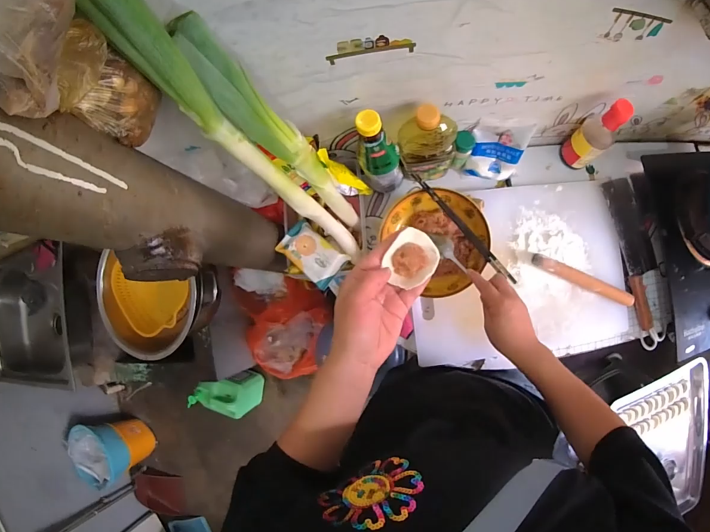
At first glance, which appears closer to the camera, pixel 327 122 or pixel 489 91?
pixel 489 91

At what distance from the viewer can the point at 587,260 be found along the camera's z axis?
616 mm

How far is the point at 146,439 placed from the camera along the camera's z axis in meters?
1.395

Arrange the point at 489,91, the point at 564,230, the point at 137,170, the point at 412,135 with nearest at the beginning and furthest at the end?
the point at 137,170 < the point at 489,91 < the point at 412,135 < the point at 564,230

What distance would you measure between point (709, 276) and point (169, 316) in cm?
125.7

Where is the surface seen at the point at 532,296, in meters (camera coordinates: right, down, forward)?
(0.330, 0.057, 0.629)

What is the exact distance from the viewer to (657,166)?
52.5 centimetres

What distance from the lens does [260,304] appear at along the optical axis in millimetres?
1232

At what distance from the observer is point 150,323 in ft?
2.664

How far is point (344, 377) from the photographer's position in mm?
324

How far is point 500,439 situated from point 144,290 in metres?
0.916

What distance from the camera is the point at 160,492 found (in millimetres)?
1394

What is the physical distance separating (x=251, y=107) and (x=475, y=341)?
21.75 inches

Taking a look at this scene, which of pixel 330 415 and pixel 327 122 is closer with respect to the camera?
pixel 330 415

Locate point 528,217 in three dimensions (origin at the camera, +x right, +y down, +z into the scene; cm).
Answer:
(32.8, -9.3, 64.4)

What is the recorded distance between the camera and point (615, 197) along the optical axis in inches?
24.20

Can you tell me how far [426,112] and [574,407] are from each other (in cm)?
42.2

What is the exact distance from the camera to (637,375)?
1.047m

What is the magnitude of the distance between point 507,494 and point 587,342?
1.674 ft

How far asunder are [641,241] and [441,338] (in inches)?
18.88

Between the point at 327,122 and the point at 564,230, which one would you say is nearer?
the point at 327,122

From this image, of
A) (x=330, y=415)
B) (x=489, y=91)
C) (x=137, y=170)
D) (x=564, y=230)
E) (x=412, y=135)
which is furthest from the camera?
(x=564, y=230)

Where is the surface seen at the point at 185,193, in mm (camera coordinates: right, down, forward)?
(-187, -79, 369)
